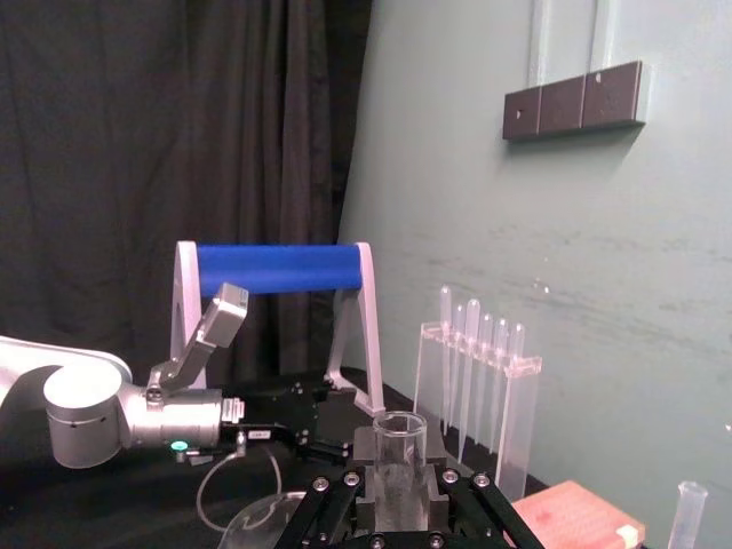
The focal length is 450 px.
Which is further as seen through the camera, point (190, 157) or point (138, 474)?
point (190, 157)

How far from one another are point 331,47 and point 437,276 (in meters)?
0.709

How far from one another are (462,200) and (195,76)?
759mm

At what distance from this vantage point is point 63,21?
1047 millimetres

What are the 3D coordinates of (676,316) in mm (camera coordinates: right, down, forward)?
(460, 52, 670)

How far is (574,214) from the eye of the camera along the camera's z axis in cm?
80.9

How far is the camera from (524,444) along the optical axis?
483 millimetres

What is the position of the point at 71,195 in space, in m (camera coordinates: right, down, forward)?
(-0.734, -0.213, 1.096)

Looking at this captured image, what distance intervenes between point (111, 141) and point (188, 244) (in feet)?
2.391

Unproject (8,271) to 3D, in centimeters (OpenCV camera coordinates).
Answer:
(-87.2, -2.5, 107.4)

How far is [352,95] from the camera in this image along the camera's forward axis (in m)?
1.308

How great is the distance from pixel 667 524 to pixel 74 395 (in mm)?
828

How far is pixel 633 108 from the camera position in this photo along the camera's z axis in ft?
2.211

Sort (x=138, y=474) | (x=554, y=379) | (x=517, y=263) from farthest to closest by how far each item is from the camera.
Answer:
1. (x=517, y=263)
2. (x=554, y=379)
3. (x=138, y=474)

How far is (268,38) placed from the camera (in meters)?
1.020

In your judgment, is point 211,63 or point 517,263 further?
point 211,63

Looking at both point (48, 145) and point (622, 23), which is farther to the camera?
point (48, 145)

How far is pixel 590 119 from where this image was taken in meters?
0.731

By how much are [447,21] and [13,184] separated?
110.2cm

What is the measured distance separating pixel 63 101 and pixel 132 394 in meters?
0.989

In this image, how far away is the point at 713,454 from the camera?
636mm

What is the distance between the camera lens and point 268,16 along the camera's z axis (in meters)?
1.020

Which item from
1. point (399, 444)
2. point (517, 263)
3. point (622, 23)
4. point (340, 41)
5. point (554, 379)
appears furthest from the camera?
point (340, 41)
